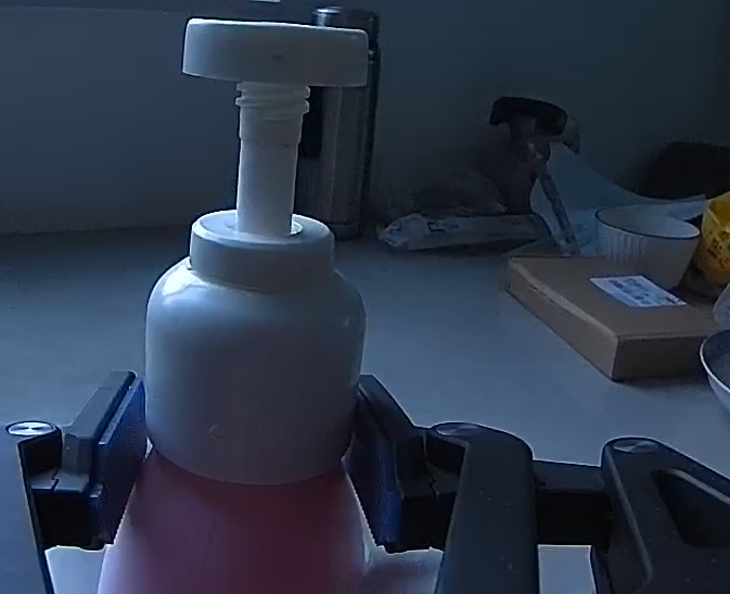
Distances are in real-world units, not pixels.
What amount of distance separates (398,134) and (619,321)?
1.567 ft

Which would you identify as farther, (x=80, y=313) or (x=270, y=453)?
(x=80, y=313)

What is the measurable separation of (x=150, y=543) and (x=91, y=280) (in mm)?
634

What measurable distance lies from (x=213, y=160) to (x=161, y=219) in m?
0.09

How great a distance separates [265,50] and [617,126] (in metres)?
1.25

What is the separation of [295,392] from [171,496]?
0.03 m

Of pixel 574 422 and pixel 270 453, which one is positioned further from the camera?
pixel 574 422

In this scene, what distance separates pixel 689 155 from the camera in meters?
1.29

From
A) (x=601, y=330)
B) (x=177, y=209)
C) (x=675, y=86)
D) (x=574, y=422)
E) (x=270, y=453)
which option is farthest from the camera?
(x=675, y=86)

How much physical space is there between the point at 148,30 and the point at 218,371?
2.661ft

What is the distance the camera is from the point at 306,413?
0.12 metres

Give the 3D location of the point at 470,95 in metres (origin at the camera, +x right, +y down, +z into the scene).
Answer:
(0.146, -0.270, 1.075)

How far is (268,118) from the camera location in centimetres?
11.1

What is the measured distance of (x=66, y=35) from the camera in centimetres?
79.1

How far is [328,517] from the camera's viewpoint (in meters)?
0.13

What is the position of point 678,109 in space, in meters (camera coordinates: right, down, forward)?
(0.557, -0.311, 1.326)

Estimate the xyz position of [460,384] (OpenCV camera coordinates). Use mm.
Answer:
(70, 65, 592)

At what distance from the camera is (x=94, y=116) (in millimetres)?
836

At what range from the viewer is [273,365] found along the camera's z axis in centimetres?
11.6

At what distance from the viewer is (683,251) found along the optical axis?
0.82 m

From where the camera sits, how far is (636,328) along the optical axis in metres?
0.64

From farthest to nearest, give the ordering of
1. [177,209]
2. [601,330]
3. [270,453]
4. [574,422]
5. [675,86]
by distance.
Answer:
[675,86], [177,209], [601,330], [574,422], [270,453]
